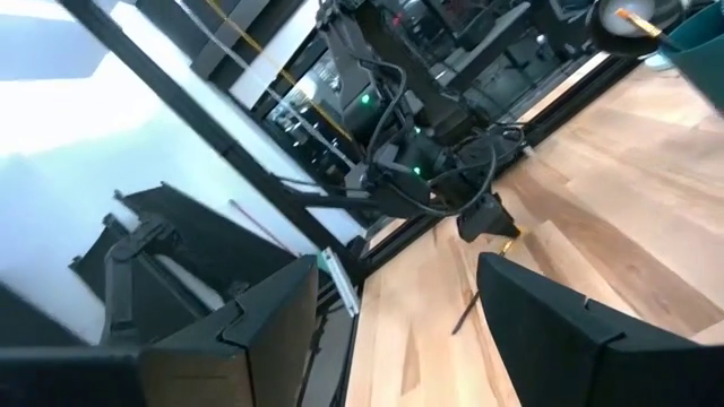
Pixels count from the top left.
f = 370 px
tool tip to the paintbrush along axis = 32.1cm
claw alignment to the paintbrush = 28.1cm right / 9.3cm up
